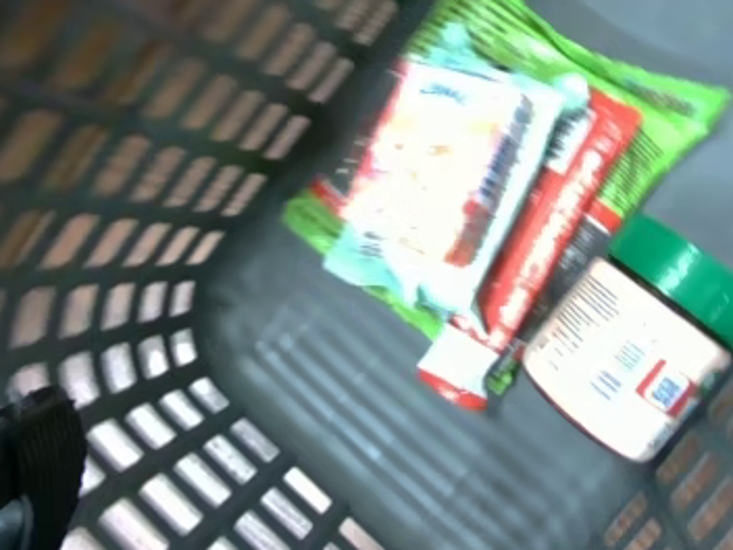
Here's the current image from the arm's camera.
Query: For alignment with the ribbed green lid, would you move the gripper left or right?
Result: right
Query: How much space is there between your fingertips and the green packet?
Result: 25.2 centimetres
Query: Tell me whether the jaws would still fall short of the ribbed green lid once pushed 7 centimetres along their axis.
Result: yes
